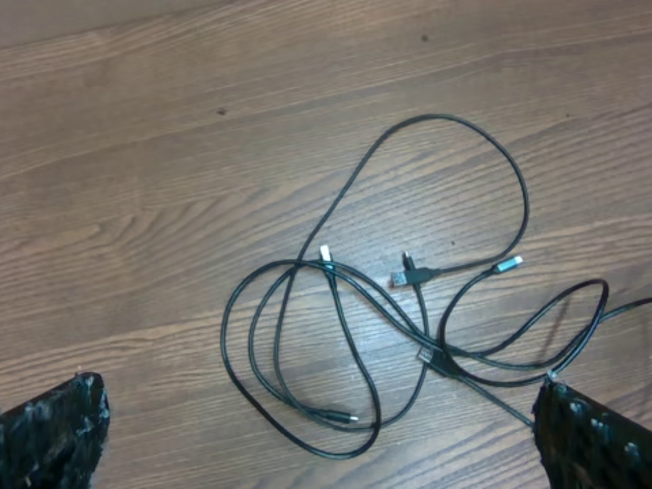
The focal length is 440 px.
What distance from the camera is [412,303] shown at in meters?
0.446

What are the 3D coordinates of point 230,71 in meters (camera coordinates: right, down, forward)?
(-0.113, -0.205, 0.524)

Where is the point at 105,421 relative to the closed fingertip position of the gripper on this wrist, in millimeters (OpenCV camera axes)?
(-48, 5, 1)

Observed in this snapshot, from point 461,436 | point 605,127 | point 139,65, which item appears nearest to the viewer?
point 461,436

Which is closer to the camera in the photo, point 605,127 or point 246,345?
point 246,345

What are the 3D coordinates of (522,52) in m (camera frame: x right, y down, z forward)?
(0.233, -0.228, 0.519)

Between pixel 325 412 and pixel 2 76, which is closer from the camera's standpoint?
pixel 325 412

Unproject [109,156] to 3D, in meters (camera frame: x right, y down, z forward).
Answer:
(-0.245, -0.099, 0.499)

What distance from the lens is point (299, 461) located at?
0.410 meters

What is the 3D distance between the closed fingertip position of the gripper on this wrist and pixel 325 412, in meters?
0.347

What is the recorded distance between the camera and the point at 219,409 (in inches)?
16.71

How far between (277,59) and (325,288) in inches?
11.10

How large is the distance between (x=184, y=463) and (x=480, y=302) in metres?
0.326

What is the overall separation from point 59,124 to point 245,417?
395 millimetres

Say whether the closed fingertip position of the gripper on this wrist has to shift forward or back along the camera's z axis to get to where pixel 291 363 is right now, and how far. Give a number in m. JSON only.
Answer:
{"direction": "forward", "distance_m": 0.339}

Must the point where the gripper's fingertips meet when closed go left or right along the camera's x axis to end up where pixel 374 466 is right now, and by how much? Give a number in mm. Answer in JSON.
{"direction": "right", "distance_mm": 45}

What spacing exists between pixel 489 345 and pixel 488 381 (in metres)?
0.034

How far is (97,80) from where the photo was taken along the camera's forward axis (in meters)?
0.526

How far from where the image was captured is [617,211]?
464 mm

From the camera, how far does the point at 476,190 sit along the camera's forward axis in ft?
1.558

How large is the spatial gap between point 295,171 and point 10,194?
320 millimetres

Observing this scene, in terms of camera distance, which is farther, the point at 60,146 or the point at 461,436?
the point at 60,146

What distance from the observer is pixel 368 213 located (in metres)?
0.472

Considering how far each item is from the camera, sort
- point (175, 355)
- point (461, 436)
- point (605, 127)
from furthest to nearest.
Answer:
point (605, 127) → point (175, 355) → point (461, 436)

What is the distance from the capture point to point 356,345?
17.18 inches

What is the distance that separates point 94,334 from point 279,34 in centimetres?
39.9

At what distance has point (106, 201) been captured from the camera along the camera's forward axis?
485 mm
